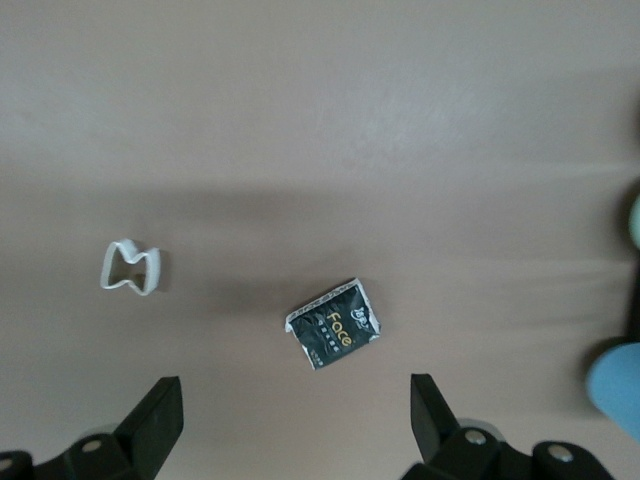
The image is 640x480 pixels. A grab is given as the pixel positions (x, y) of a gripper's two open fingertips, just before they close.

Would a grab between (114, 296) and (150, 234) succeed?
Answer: Yes

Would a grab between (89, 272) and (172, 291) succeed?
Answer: Yes

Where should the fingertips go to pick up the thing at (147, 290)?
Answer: [[97, 254], [169, 275]]

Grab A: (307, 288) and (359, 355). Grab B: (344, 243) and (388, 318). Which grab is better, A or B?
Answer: A

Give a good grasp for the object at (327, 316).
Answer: [[311, 287], [356, 356]]

